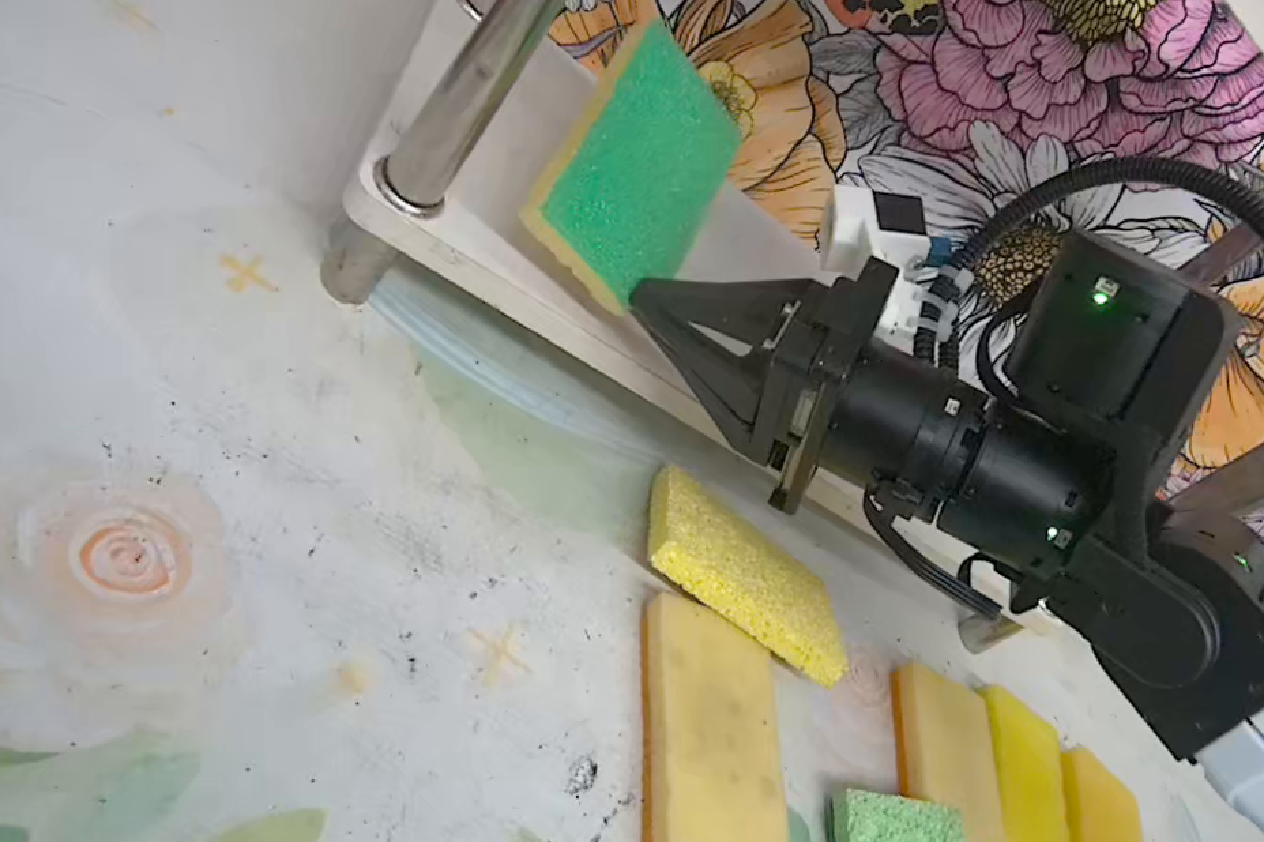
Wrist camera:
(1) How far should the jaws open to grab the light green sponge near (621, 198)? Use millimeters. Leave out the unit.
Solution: 73
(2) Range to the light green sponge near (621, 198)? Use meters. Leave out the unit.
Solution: 0.397
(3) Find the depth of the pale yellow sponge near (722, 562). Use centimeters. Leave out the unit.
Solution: 45.9
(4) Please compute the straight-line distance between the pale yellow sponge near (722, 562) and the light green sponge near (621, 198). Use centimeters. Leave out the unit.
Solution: 17.2
